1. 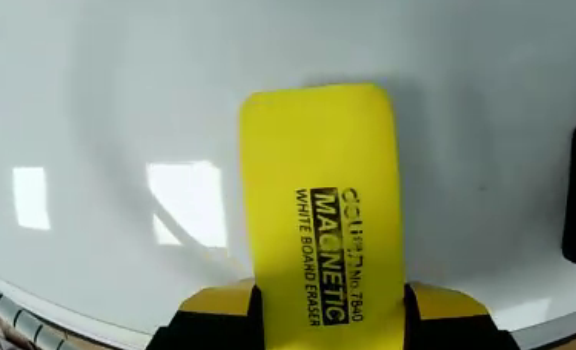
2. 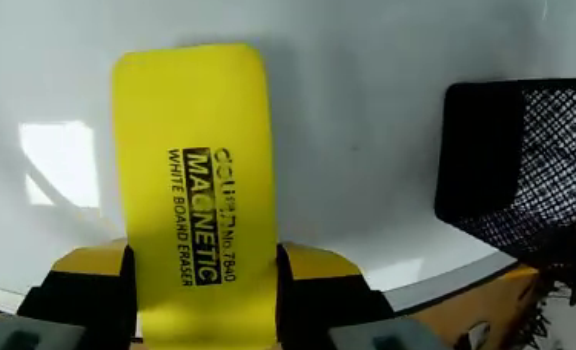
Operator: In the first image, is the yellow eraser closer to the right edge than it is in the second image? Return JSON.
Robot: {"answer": "yes"}
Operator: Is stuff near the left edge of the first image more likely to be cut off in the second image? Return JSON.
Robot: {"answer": "yes"}
